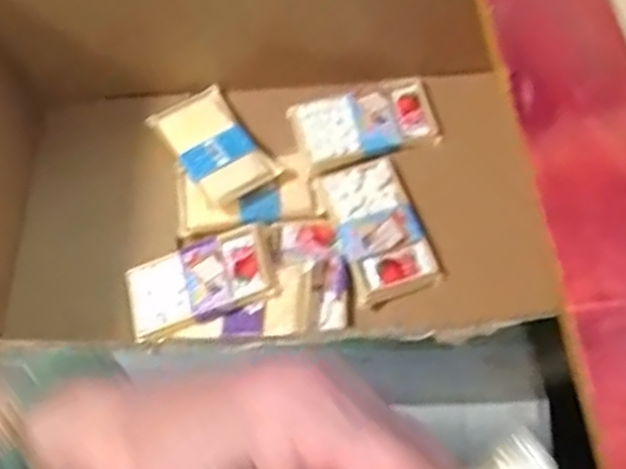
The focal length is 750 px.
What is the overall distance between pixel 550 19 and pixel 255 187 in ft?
1.346

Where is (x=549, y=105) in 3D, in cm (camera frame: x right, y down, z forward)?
(9.9, -5.4, 31.2)

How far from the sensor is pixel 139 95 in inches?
30.43

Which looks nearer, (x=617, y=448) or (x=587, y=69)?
(x=617, y=448)

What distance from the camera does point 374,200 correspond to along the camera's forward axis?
2.242 feet

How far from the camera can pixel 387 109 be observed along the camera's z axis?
72.6cm

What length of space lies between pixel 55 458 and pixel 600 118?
24.1 centimetres

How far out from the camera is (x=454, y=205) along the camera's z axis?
68.6 cm

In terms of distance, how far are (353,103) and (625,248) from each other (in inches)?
18.73

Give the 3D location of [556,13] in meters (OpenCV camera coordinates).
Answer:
(0.110, -0.100, 0.338)

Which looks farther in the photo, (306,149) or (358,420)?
(306,149)

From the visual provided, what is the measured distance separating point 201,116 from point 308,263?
0.193 metres

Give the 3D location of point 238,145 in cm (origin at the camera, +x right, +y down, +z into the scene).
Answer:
(-7.3, -8.7, 72.7)

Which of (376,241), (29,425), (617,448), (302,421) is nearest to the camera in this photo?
(302,421)

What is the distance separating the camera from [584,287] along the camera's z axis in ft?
0.893

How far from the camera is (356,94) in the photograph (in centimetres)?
73.3

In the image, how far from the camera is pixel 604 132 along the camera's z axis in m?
0.304

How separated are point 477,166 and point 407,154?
0.068m

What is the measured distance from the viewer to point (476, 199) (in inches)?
26.76

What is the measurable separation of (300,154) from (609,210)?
45.9 cm

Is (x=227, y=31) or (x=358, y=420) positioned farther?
(x=227, y=31)

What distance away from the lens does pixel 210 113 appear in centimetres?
74.2

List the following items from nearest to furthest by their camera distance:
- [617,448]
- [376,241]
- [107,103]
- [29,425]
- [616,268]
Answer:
[29,425] → [617,448] → [616,268] → [376,241] → [107,103]
